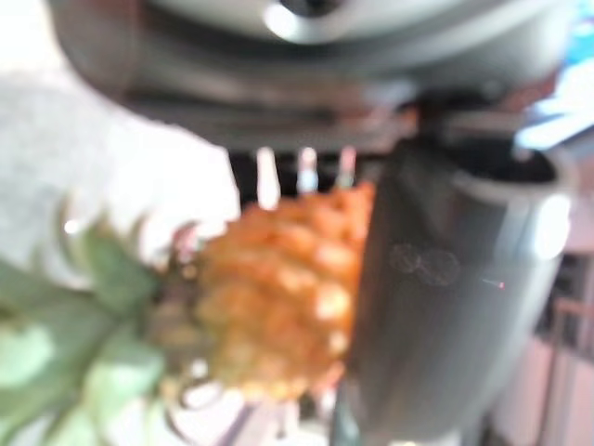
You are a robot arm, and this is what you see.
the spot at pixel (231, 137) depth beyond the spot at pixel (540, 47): 1.0 in
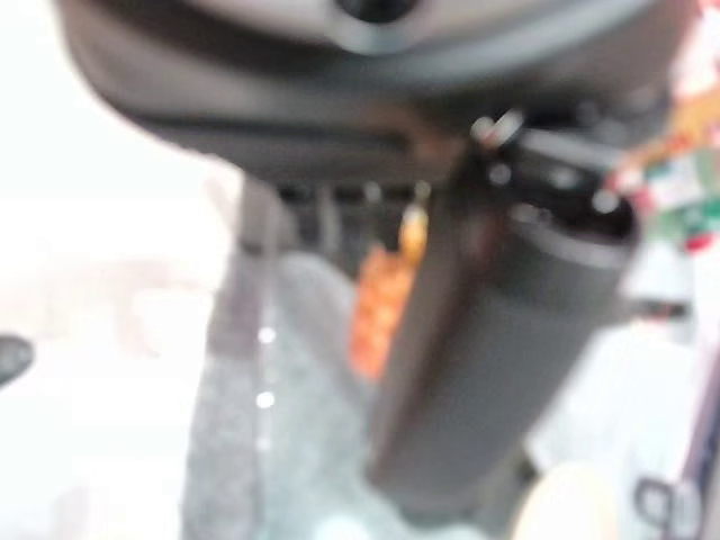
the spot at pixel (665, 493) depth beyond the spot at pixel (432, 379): 15.5 in
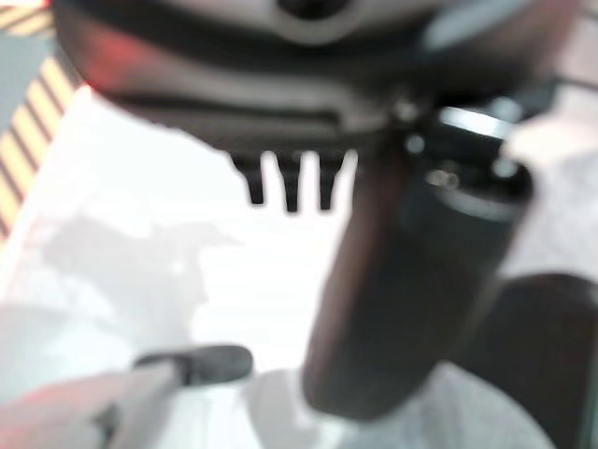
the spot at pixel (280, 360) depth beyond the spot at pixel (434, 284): 16.8 in
